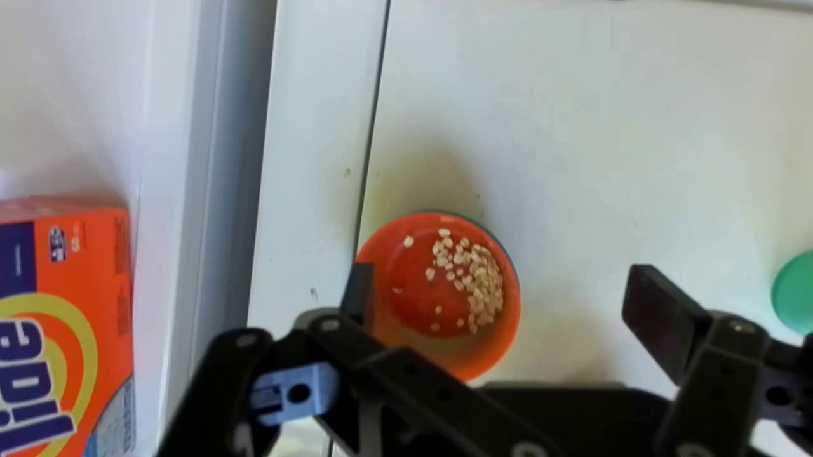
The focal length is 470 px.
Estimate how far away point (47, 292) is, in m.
0.33
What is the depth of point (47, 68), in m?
0.39
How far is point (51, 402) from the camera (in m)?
0.34
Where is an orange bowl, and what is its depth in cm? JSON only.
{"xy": [425, 286], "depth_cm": 36.1}
